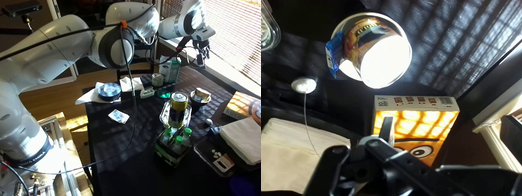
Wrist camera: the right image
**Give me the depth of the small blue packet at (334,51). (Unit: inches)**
10.7 in

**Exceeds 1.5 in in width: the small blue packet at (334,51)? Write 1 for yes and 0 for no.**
0

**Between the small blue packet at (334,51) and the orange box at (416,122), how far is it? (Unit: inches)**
9.8 in

